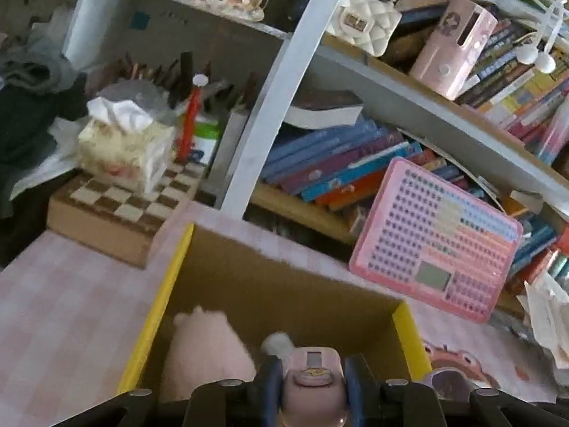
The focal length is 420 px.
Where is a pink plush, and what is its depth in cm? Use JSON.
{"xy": [205, 353], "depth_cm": 31.8}
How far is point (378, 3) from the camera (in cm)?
54.3
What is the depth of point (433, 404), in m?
0.088
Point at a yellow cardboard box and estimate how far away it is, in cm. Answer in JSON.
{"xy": [155, 314], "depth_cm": 26.3}
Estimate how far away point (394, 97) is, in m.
0.838
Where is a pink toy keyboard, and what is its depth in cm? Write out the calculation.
Location: (433, 242)
Endpoints: (415, 299), (461, 189)
Size in the image = sqrt((461 - 415)^2 + (299 - 189)^2) = 119 px
Real size: about 22.3 cm
Distance from the camera = focal length * real size / size in the image = 420 * 22.3 / 119 = 78.7 cm
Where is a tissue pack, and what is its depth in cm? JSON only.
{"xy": [128, 148], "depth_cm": 47.3}
